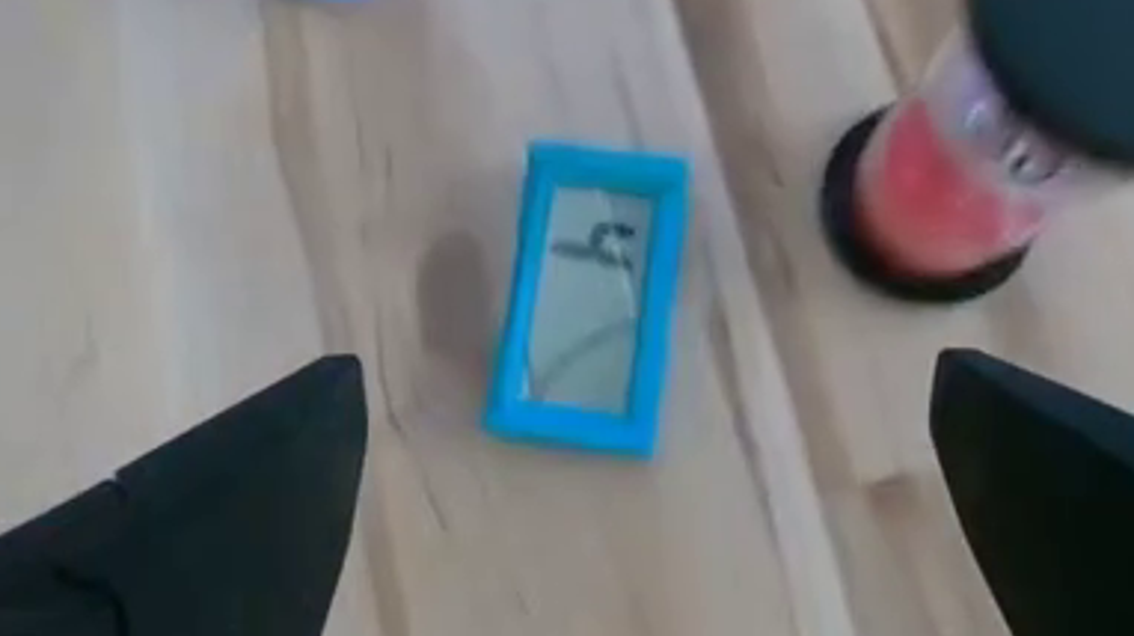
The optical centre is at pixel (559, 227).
how far is the teal flat timer from the camera along each axis (x right, y down, z forward)? give three numbers in cm. [0.1, 2.4, 20.0]
